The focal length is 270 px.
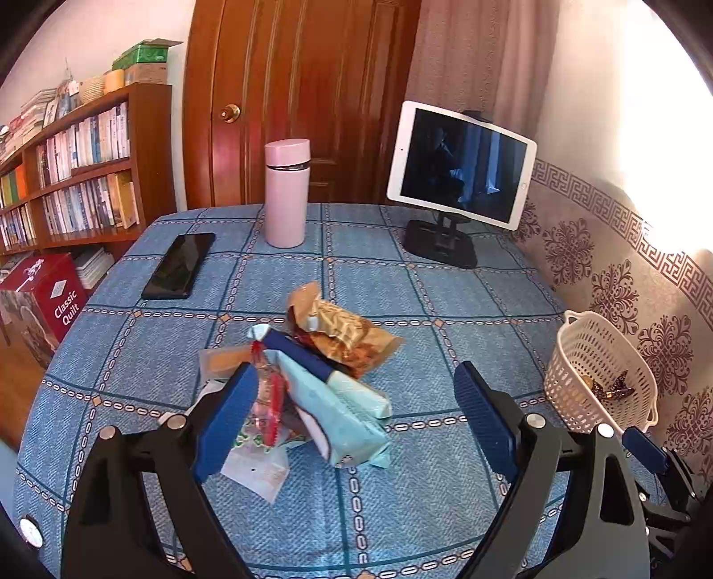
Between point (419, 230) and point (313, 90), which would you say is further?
point (313, 90)

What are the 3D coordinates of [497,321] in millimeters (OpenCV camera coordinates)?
(198, 40, 339)

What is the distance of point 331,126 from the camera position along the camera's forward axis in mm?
832

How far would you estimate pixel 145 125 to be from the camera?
0.552 meters

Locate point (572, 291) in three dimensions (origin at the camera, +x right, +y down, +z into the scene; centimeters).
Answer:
(41.9, -0.3, 40.3)

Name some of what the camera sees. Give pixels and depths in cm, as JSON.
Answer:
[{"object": "gold-brown wrapper", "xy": [348, 339], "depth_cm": 20.5}, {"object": "black phone", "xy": [178, 264], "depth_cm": 33.7}, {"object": "pale teal packet", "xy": [352, 410], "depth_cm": 16.2}, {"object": "stand", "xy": [440, 243], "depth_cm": 44.7}, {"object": "pink flask", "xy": [285, 191], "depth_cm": 35.8}]

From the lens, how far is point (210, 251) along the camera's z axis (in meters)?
0.386

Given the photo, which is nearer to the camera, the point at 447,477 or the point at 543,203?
the point at 447,477

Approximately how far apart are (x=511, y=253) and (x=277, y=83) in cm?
89.2

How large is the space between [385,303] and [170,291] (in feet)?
0.914

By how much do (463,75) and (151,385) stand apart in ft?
2.653

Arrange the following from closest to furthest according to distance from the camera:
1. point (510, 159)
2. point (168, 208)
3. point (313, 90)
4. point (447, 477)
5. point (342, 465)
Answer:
point (342, 465) → point (447, 477) → point (510, 159) → point (313, 90) → point (168, 208)

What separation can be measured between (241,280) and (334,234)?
0.192 m

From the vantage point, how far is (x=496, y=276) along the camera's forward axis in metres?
0.435

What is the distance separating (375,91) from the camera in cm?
76.1

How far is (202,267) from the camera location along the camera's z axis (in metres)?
0.353

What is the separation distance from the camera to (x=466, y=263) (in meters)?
0.442

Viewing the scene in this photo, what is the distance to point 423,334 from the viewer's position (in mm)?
306
